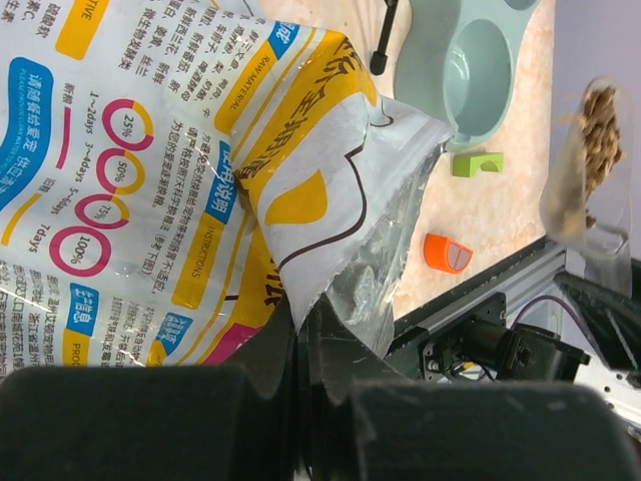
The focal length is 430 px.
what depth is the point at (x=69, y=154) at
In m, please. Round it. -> 0.22 m
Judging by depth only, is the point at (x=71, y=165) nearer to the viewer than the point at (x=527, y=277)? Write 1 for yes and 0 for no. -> 1
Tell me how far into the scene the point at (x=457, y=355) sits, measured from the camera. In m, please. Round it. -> 0.62 m
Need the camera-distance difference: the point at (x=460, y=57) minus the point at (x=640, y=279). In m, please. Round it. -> 0.21 m
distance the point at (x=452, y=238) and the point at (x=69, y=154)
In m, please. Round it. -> 0.48 m
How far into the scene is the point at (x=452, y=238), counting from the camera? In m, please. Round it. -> 0.59 m
